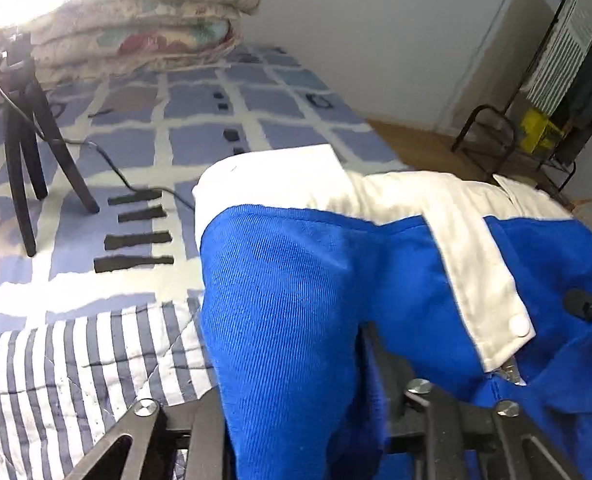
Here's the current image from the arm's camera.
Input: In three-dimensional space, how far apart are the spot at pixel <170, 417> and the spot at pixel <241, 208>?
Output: around 3.0 inches
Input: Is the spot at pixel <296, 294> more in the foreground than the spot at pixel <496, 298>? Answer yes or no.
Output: yes
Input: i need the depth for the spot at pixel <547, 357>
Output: around 4.8 inches
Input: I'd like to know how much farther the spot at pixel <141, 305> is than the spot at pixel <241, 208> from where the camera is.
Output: around 3.9 inches
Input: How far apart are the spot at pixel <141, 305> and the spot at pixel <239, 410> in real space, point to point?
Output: around 7.3 inches
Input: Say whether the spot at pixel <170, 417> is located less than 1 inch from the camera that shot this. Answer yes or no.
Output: no
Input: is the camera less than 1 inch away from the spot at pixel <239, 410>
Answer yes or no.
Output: no
